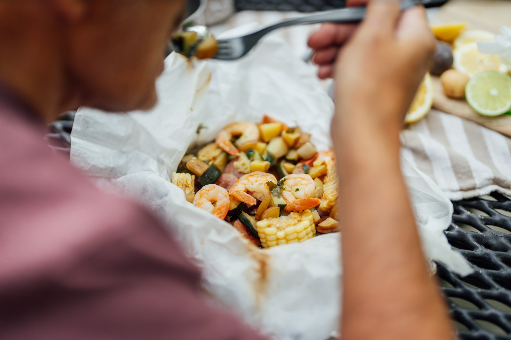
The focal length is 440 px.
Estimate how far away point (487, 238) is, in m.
0.344
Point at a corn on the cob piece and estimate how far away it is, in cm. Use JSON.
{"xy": [286, 229], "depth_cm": 34.8}
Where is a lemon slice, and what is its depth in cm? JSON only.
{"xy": [421, 102], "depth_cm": 45.0}
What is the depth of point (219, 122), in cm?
45.4
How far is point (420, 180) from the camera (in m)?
0.354
